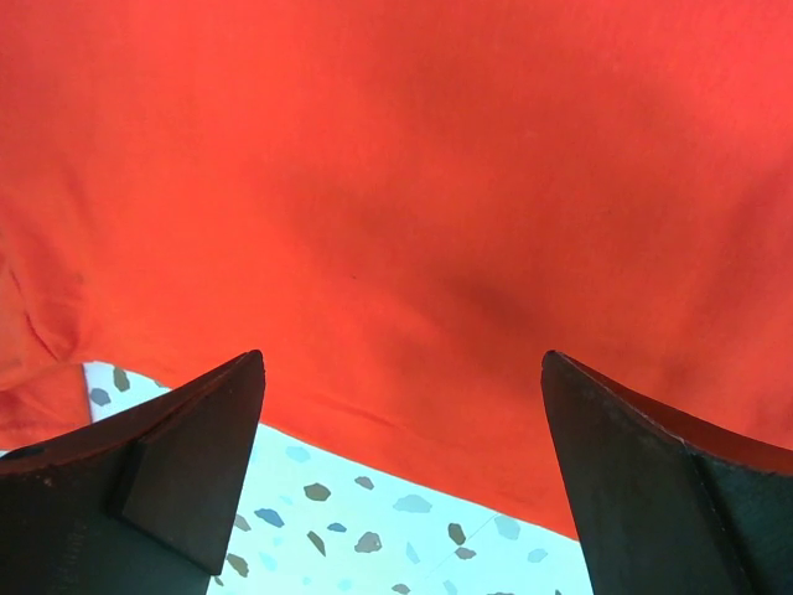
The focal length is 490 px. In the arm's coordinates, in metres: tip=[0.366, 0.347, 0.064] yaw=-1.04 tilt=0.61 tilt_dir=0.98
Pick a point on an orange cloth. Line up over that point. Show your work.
Orange cloth: pixel (409, 197)
Spot straight below the gripper: (439, 310)
Error right in the image ≈ -0.011 m
Error up in the image ≈ 0.044 m
Image right, in the arm's axes = (cos(yaw), sin(yaw)) = (cos(-1.04), sin(-1.04)) = (0.506, -0.862)
Image up, in the arm's axes = (-sin(yaw), cos(yaw)) = (0.862, 0.506)
Move = error right × image right + error up × image up = -0.011 × (0.506, -0.862) + 0.044 × (0.862, 0.506) = (0.032, 0.032) m
New position = tip + move = (0.366, 0.347) + (0.032, 0.032) = (0.398, 0.379) m
Length of the move = √(0.032² + 0.032²) = 0.045 m
Lined up to begin with (within 0.02 m)? 0.045 ≥ 0.02, so no
